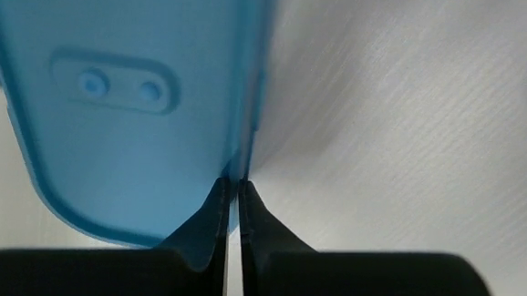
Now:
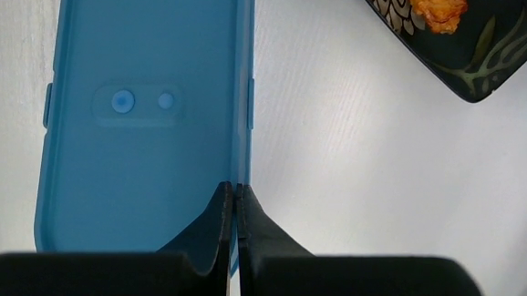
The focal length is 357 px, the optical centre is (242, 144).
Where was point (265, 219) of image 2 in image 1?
on the gripper
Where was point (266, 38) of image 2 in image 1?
[420, 226]
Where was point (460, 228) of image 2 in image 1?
out of view
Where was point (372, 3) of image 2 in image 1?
out of view
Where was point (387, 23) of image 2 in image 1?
out of view
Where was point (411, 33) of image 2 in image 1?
out of view
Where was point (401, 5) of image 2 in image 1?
out of view
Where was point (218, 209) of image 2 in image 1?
on the gripper
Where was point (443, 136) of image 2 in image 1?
out of view
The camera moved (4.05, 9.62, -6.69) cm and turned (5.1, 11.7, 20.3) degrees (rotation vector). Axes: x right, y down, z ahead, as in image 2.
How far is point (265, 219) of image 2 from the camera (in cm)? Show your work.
In image 1: it moves with the camera, so can't triangulate
Depth by eye: about 10.0 cm
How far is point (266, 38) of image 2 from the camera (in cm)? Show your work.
In image 1: (420, 226)
Lens distortion: small
Without the rotation = (420, 226) rotated by (-5.1, -11.7, -20.3) degrees = (361, 201)
Shift in y = 201 - 38 = 163 px
Pixels from centre = 201 - 144 = 57 px
Depth = (focal length * move down - pixels from centre * move ahead) / shift = (357 * 9.62 - 57 * (-6.69)) / 163 = (3434.34 - (-381.33)) / 163 = 3815.67 / 163 = 23.4 cm
